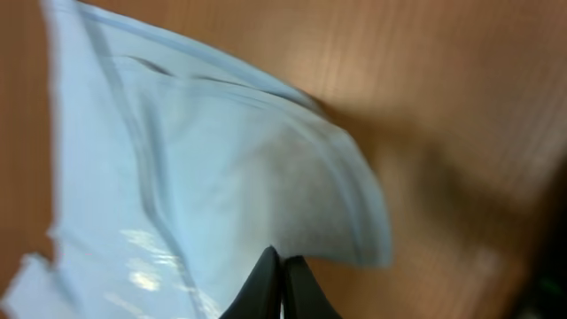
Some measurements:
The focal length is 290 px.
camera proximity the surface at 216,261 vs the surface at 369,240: The surface at 369,240
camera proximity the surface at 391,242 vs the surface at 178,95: The surface at 391,242
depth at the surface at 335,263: 276 mm
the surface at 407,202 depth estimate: 241 mm
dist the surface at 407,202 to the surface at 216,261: 218 mm
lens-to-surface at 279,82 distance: 262 mm
